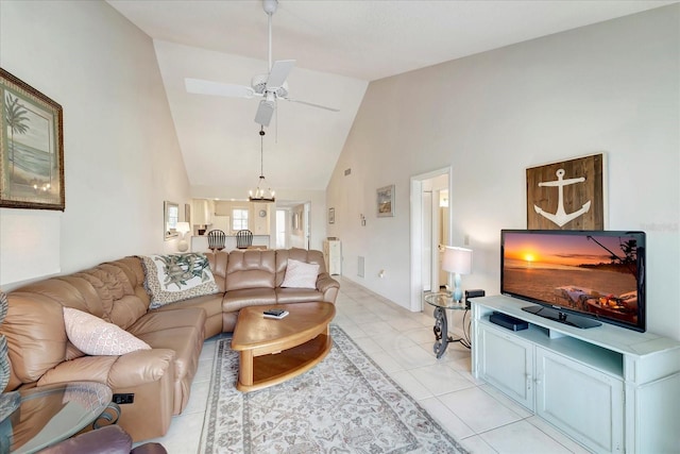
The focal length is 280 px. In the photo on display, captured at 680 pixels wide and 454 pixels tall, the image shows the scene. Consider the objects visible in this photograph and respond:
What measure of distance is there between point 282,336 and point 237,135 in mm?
4917

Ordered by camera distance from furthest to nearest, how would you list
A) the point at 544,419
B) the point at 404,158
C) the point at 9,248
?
the point at 404,158 > the point at 544,419 > the point at 9,248

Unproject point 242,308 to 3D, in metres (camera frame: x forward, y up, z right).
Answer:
(3.19, -0.92, -1.10)

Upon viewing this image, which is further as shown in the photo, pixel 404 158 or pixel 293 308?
pixel 404 158

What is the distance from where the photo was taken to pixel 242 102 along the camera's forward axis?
5.16 meters

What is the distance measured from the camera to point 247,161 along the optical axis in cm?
687

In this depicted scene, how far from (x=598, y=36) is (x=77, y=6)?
4160mm

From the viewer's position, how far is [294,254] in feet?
14.0

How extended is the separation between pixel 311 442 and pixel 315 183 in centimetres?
691

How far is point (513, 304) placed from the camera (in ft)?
7.77

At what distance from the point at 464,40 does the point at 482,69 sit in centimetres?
41

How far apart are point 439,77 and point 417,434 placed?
377 cm

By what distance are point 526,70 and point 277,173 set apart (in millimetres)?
5950

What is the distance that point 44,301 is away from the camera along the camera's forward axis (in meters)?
1.64

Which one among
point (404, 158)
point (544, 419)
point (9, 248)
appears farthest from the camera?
point (404, 158)

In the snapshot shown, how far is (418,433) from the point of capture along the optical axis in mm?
1835

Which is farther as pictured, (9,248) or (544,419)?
(544,419)

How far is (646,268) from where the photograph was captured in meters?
1.78

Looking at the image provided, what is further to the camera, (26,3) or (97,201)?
(97,201)

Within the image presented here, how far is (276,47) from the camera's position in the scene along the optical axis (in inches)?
137

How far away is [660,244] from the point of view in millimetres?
1769

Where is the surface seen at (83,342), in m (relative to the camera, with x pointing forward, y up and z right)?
(1.70, -0.70, -1.54)

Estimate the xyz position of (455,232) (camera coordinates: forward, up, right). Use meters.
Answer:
(3.37, -0.06, 1.38)
